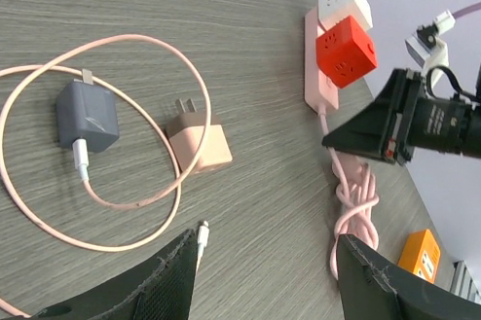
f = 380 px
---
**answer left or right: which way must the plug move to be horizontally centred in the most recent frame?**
left

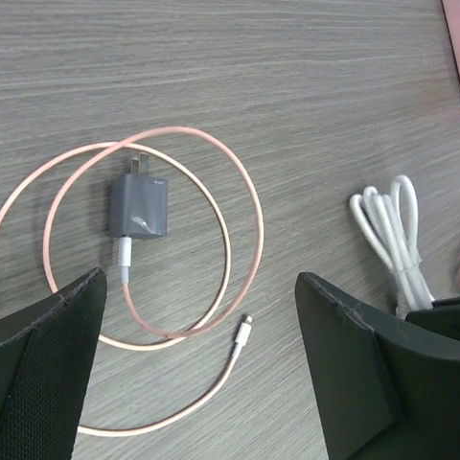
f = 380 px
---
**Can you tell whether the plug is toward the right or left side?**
left

